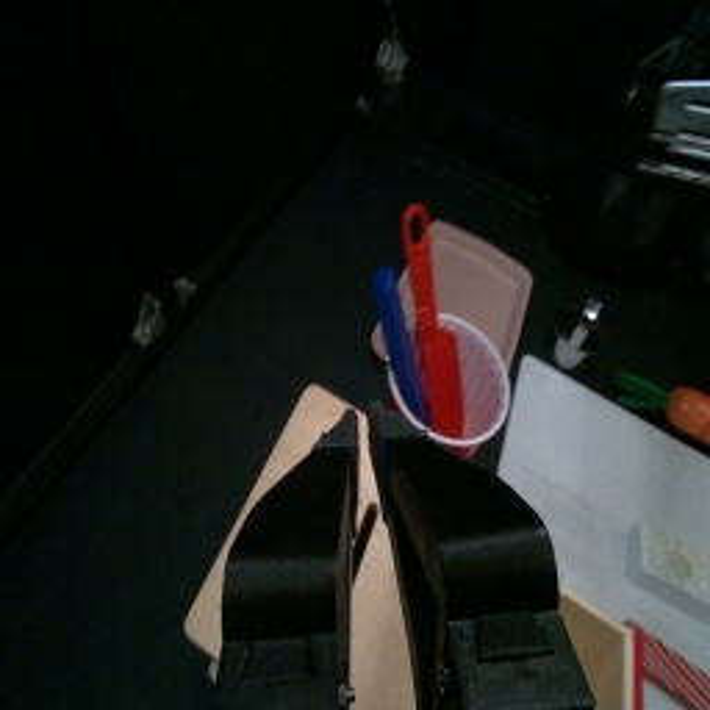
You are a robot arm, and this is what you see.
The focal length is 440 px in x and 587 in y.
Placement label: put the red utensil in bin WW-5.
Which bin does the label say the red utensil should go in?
The red utensil should go in bin WW-5.
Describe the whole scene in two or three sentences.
A black two-fingered gripper reaches over a dark surface in a dimly lit space. Ahead of it is a white-rimmed cup holding a red utensil and a blue one, with a pinkish tray or lid behind it and a tan board under the gripper. To the right are a white board and an orange carrot with a green top.
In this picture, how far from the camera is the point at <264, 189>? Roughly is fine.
The point at <264, 189> is at a depth of 58 cm.
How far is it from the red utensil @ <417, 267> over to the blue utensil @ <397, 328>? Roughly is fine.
The distance separating the red utensil @ <417, 267> and the blue utensil @ <397, 328> is roughly 4 cm.
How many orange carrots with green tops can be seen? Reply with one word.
One
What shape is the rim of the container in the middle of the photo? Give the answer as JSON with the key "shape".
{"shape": "round"}
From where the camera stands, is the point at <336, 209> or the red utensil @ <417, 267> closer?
Between the point at <336, 209> and the red utensil @ <417, 267>, the one that comes first in depth is the red utensil @ <417, 267>.
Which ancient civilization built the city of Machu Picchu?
The Inca
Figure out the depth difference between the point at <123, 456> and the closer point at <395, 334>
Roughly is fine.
The point at <123, 456> sits deeper in the scene than the point at <395, 334>, by 7 cm.
